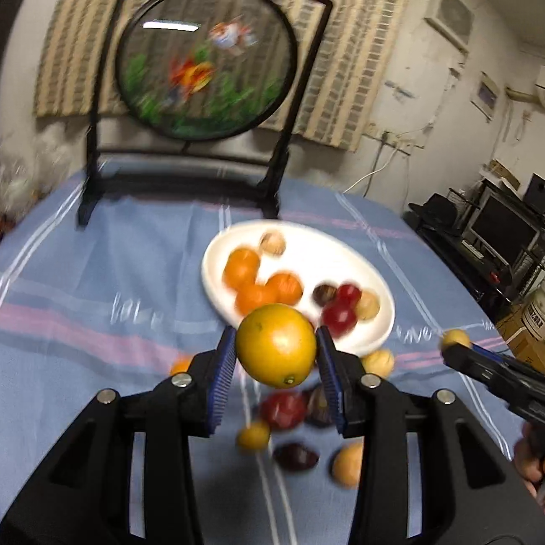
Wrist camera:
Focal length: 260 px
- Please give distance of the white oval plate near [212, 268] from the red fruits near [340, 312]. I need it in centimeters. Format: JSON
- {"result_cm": 15.4}
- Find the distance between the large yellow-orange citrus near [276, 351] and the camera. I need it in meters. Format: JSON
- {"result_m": 0.104}
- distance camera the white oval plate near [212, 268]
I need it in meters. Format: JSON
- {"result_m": 0.298}
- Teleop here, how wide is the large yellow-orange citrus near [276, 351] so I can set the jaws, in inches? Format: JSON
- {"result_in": 1.5}
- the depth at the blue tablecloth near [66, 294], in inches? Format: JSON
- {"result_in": 8.6}
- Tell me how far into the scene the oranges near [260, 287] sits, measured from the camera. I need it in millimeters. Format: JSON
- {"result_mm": 264}
